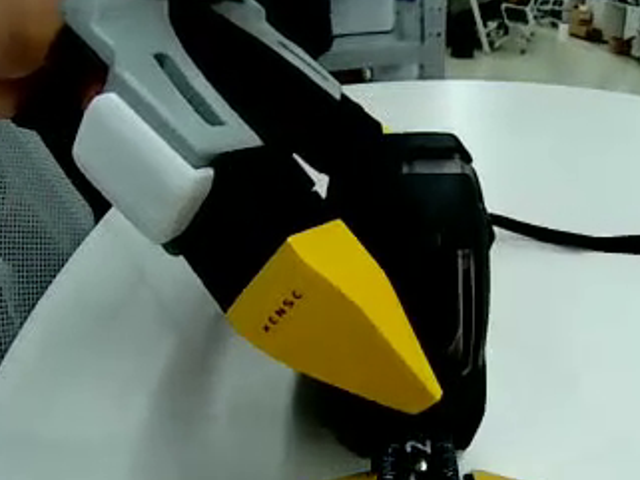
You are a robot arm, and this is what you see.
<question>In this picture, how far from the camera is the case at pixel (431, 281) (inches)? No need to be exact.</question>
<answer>about 4 inches</answer>
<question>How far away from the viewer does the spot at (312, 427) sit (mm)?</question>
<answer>about 149 millimeters</answer>
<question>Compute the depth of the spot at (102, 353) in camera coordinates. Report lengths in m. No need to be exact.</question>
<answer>about 0.20 meters</answer>
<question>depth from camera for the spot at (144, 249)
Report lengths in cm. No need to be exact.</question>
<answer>about 27 centimeters</answer>
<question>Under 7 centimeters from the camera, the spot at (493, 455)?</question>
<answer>no</answer>
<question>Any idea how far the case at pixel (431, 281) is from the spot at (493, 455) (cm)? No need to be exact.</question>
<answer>about 7 centimeters</answer>
